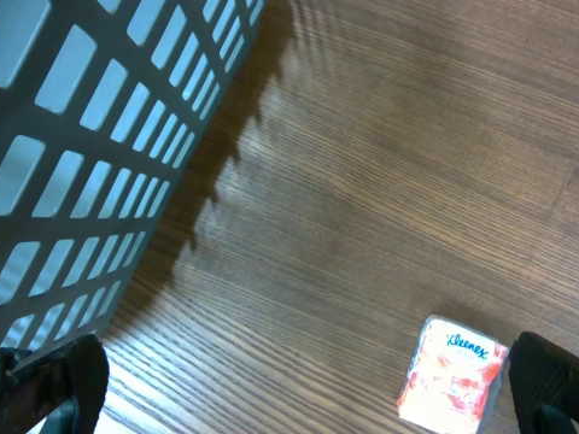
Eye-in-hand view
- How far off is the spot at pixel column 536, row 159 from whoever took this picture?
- 28.8cm.
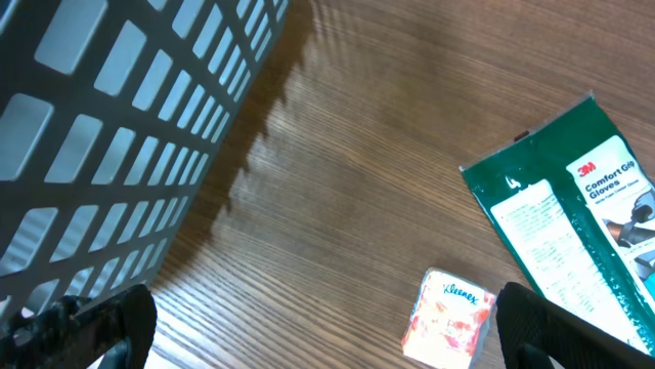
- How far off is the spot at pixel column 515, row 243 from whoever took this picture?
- 28.3cm.
